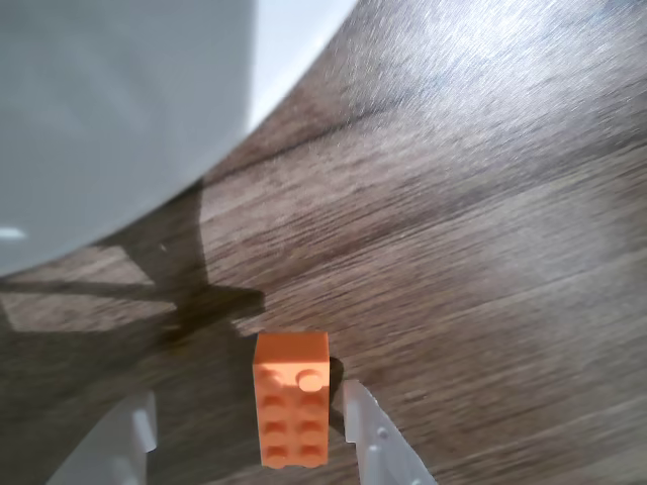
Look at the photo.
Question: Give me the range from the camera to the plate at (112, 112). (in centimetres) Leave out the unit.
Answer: 5.8

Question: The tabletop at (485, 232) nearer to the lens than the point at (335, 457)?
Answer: yes

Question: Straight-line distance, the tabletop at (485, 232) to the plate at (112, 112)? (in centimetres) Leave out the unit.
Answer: 8.2

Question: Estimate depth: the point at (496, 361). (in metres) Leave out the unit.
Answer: 0.099

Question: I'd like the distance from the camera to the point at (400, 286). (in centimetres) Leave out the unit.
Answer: 9.0

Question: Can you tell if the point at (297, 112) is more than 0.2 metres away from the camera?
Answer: no

